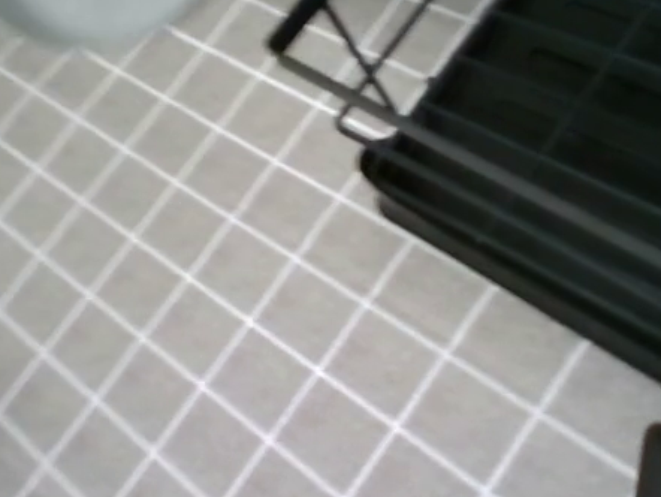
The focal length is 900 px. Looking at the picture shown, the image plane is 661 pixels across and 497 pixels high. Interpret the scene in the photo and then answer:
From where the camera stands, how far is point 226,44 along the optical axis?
1.812 feet

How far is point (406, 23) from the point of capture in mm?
507

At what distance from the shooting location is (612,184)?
16.05 inches

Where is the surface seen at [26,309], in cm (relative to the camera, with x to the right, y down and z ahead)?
(-17.1, 3.4, 51.7)

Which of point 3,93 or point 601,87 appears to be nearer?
point 601,87

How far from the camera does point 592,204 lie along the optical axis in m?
0.406

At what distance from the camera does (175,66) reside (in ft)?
1.837

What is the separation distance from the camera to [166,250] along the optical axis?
49.9cm

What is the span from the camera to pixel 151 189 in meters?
0.524

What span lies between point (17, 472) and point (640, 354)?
12.27 inches

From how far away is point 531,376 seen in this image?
1.284ft

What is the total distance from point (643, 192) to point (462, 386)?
118mm

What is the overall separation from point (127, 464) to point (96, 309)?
93 mm

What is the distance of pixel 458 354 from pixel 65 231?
0.831ft

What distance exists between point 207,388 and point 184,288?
6.0 centimetres

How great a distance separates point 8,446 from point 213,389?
0.119 m

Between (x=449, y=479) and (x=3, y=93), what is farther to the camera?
(x=3, y=93)

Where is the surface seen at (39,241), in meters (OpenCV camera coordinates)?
(-0.171, -0.004, 0.538)

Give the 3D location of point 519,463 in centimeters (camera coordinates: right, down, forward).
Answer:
(7.9, 8.9, 37.7)

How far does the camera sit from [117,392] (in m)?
0.469
